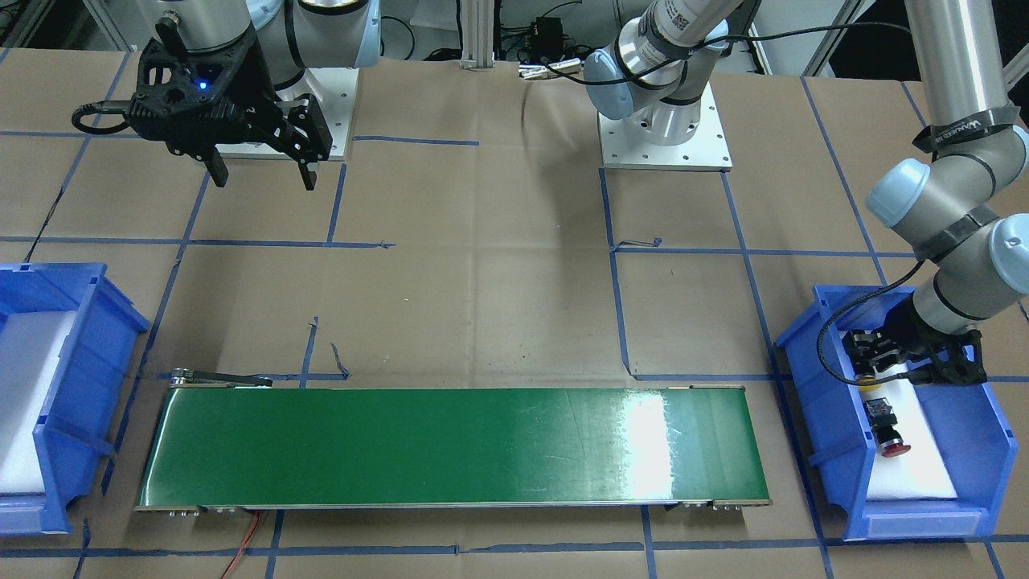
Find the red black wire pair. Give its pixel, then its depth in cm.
(257, 516), 73.6 cm
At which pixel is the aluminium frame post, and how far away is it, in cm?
(477, 16), 108.9 cm
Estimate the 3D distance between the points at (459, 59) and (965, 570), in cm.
119.7
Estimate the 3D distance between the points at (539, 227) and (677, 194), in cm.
27.5
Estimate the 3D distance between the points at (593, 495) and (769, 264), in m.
0.541
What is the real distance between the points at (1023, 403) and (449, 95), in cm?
113.2
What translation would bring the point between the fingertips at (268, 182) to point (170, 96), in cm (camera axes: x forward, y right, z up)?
-17.6, 0.5, 2.9
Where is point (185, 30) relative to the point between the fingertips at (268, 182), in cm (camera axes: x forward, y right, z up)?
-17.7, 1.8, 7.6
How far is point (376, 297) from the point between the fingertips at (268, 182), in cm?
34.6
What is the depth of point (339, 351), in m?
0.867
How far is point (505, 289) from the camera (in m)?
0.934
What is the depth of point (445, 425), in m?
0.748
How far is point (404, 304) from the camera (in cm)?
91.0
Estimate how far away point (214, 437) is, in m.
0.722
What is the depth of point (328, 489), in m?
0.698
